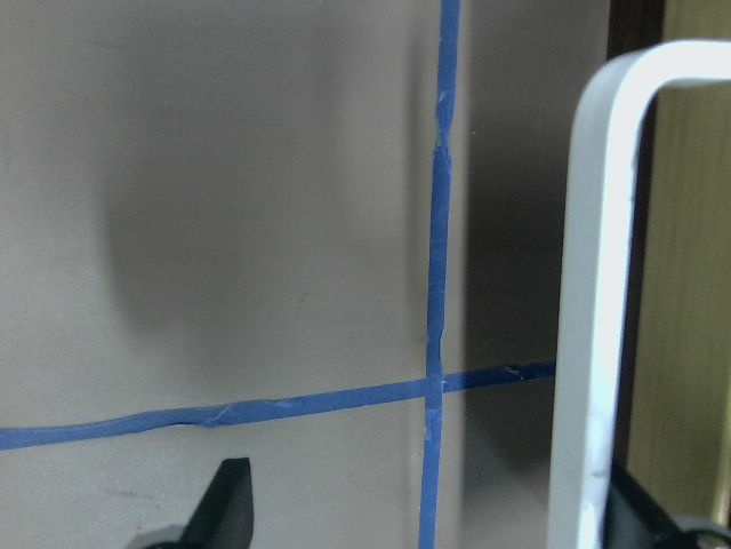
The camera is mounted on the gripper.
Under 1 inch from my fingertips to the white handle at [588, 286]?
No
